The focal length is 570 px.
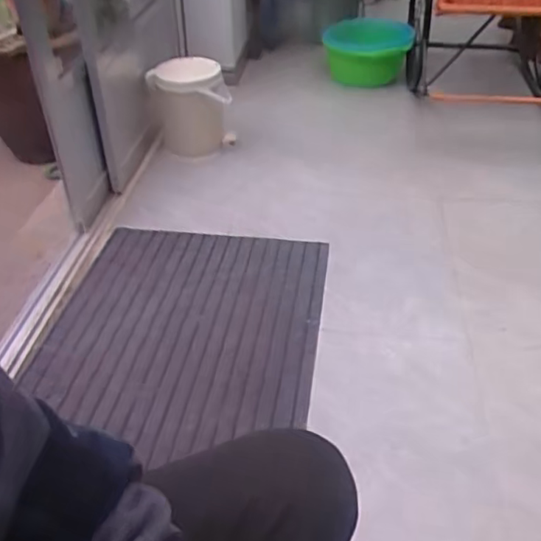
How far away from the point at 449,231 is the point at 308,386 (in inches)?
26.91

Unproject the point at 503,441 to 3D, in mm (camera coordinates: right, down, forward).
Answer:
(425, 313, 1045)

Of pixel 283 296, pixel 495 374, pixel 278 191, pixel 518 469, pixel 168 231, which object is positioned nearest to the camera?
pixel 518 469

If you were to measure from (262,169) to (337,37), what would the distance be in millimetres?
610

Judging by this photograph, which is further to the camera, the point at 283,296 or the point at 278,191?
the point at 278,191

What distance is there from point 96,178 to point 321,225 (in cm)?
65.1

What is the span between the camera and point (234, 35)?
213.9 cm

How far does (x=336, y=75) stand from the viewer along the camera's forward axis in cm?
251.1

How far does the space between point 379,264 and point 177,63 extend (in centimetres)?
92.0

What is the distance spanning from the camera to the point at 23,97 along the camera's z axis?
205.2 centimetres

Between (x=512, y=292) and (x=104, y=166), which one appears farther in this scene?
(x=104, y=166)

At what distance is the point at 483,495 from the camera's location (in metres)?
0.971

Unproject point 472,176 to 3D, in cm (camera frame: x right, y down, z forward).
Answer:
(61.1, -28.5, 173.2)

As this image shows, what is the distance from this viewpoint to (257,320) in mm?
1308

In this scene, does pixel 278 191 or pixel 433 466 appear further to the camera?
pixel 278 191

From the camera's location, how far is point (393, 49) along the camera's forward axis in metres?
2.224

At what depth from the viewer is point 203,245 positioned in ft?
4.845

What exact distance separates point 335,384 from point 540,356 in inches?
17.33

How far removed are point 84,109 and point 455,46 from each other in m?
1.664

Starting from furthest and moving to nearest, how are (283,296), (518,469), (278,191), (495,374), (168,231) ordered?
(278,191)
(168,231)
(283,296)
(495,374)
(518,469)

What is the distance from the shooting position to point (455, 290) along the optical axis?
4.536 ft

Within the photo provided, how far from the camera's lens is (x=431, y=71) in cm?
256.0

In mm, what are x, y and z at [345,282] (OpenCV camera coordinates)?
(183, 30, 1402)
